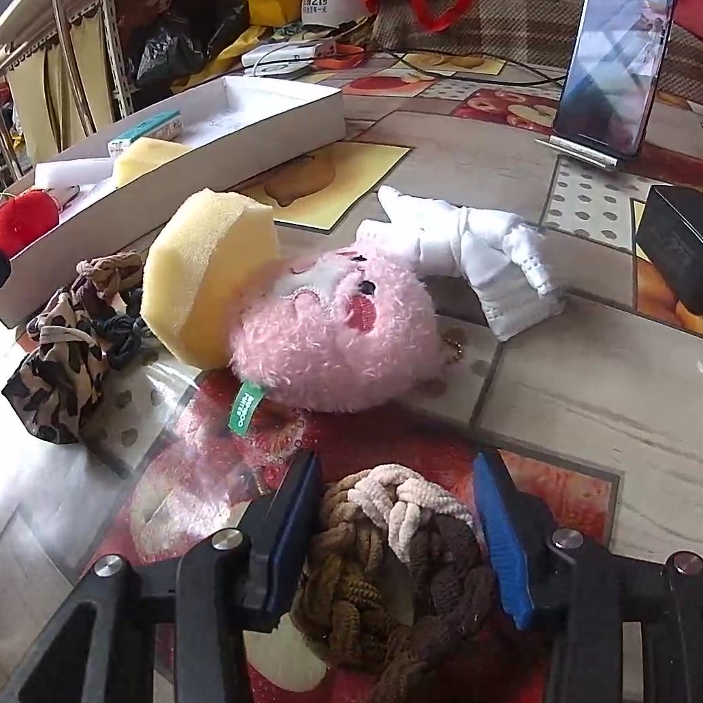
If I flick the black charger sideways toward whichever left-or-right border of the image is farthest, does it go left or right?
Answer: left
If the arm slides the pink plush to the right in the image, does that move it toward or away from the black charger?
Answer: toward
Would cropping away the left half of this picture keep the white cloth near (487, 247) in view?
Answer: yes
